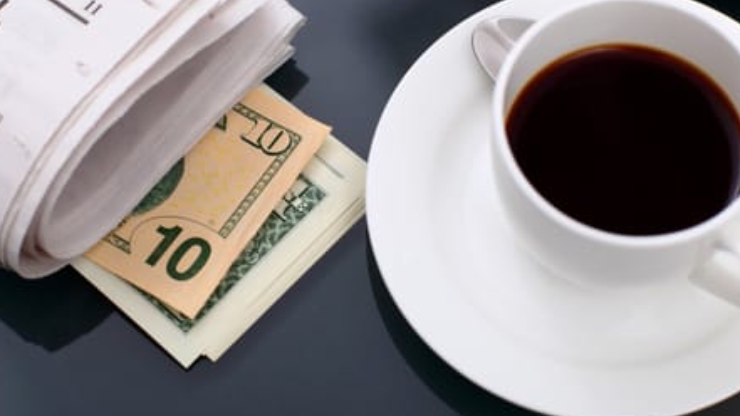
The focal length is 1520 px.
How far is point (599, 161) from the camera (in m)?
0.399
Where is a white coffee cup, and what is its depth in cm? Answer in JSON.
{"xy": [645, 254], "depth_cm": 36.5}
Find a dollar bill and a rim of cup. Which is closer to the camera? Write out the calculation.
Dollar bill: pixel (254, 264), depth ≈ 44.6 cm
Rim of cup: pixel (608, 235), depth ≈ 36.5 cm
Compare the depths: 36.5 < 44.6
Closer: rim of cup
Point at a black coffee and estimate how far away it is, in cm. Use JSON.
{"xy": [630, 140], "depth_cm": 40.3}
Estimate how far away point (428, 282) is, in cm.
40.5
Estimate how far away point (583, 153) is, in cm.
39.9
